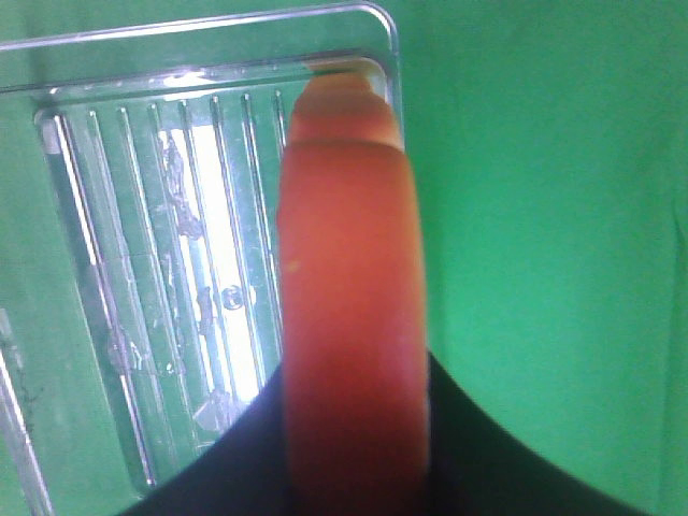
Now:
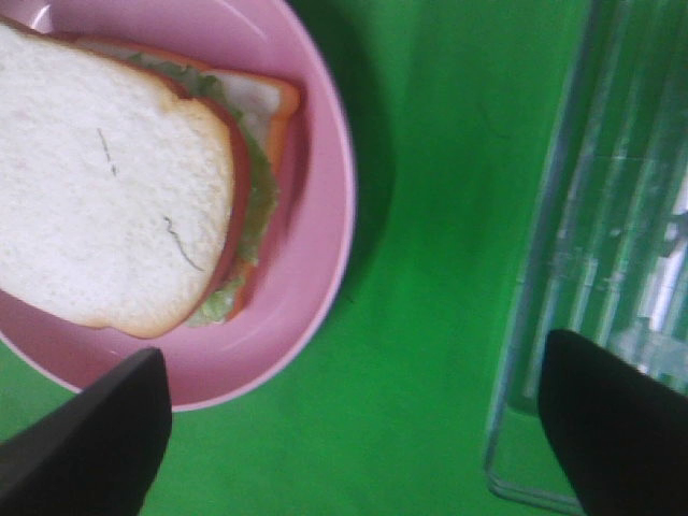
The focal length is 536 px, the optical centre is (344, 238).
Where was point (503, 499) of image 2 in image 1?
out of view
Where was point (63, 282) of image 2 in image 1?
out of view
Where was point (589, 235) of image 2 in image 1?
[134, 331]
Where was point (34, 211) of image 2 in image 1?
out of view
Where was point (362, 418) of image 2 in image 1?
out of view
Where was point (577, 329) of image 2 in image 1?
[165, 415]
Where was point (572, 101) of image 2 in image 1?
[60, 216]
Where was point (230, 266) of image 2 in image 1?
out of view
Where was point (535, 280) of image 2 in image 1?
[108, 381]
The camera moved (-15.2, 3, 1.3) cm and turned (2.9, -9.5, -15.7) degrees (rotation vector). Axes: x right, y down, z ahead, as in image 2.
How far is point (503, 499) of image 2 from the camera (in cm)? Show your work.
Match in image 1: out of view, so can't triangulate
Estimated depth ≈ 25.0 cm
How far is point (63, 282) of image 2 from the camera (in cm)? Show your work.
Match in image 1: out of view, so can't triangulate
Estimated depth ≈ 21.1 cm
